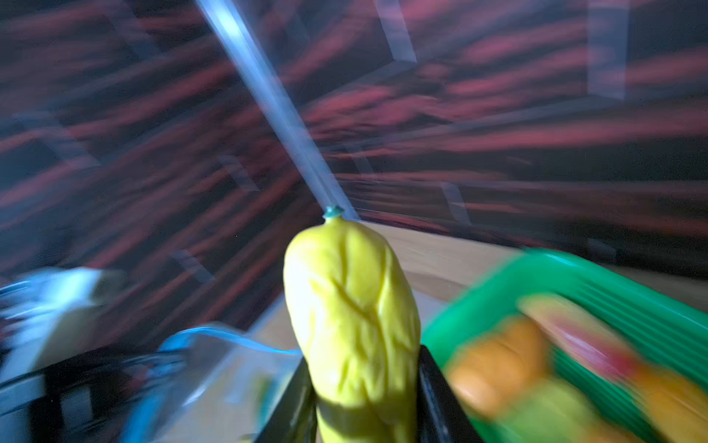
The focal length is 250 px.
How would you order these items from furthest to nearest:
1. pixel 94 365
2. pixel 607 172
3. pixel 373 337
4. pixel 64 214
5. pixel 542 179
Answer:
pixel 64 214 → pixel 542 179 → pixel 607 172 → pixel 94 365 → pixel 373 337

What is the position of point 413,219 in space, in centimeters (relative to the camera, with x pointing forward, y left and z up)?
(65.9, -14.9, 0.2)

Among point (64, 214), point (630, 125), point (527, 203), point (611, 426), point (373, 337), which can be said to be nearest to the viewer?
point (373, 337)

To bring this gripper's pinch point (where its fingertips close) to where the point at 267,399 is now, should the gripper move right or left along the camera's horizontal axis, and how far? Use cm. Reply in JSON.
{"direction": "left", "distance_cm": 17.9}

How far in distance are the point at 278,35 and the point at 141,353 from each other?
1.956 feet

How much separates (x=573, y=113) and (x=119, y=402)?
555 mm

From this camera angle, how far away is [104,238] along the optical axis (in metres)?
0.536

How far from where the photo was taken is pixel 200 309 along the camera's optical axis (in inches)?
26.10

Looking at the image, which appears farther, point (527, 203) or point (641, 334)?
point (527, 203)

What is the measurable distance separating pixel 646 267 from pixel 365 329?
50.9cm

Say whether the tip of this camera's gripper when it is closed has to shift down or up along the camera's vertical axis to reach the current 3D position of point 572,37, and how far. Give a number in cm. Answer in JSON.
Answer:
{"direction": "up", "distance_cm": 23.2}

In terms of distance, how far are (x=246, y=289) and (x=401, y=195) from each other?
1.696 ft

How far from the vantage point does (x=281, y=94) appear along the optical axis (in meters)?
0.694

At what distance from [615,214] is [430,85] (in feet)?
1.032

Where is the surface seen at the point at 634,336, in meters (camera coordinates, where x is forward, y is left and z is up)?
(0.287, -0.321, -0.127)

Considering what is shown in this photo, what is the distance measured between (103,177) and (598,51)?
84.3 cm

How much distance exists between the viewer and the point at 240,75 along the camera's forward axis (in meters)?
0.675

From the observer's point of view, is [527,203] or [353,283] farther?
[527,203]

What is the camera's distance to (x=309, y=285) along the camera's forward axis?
3.05 inches

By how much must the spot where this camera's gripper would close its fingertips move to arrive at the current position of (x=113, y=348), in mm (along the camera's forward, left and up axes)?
(131, 225, -59)

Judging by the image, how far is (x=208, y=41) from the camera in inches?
24.53

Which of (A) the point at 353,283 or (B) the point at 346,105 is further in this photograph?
(B) the point at 346,105

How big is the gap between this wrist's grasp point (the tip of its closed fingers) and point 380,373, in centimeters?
2.5

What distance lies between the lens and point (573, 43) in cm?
26.6

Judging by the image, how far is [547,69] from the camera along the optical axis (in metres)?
0.293

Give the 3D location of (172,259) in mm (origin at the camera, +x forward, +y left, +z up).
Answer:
(615, 464, -93)

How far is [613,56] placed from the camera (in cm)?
25.4
